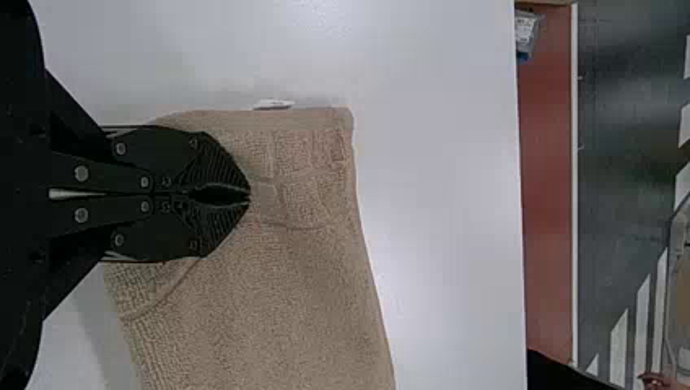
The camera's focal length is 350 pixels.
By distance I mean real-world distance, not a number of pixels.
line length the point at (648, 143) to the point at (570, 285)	1.8 meters
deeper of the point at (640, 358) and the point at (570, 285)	the point at (640, 358)
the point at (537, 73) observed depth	1.9 meters
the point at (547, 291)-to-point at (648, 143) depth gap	0.9 meters
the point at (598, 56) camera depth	2.4 meters
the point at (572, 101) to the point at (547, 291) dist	1.2 meters
